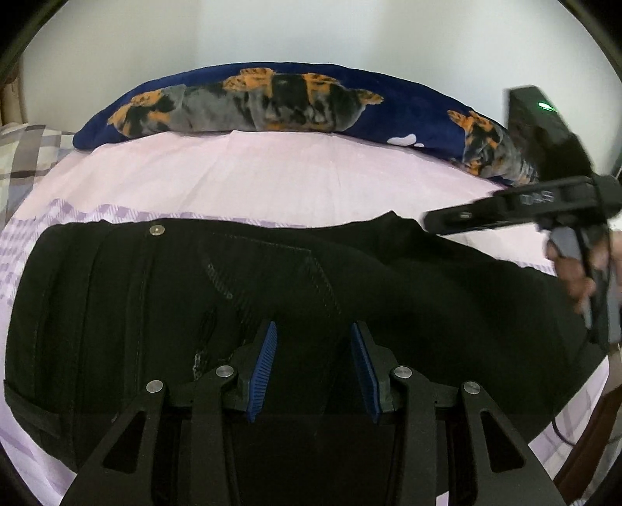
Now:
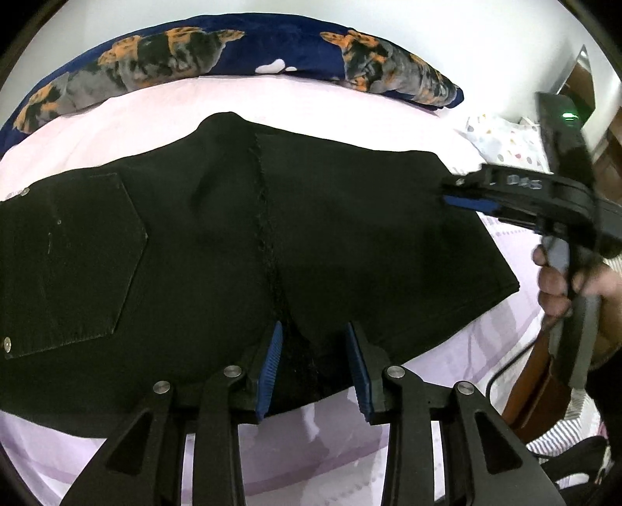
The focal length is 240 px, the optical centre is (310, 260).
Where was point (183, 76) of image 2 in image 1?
[316, 129]
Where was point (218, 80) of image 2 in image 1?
[353, 144]
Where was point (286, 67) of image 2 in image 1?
[416, 143]
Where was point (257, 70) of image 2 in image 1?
[389, 140]
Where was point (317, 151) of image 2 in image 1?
[471, 265]
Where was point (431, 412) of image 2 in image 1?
on the gripper
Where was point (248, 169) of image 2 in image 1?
[428, 282]
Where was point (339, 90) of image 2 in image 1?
[458, 174]
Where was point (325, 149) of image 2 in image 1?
[476, 262]
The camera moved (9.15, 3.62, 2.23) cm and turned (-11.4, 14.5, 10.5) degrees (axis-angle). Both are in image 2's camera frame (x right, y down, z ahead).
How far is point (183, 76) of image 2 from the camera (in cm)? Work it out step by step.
Same point in image 1: (316, 129)
Lens distortion: too large to triangulate
Depth ≈ 25.1 cm
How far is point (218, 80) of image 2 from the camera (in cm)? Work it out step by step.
Same point in image 1: (353, 144)
Lens distortion: too large to triangulate
Depth ≈ 27.5 cm
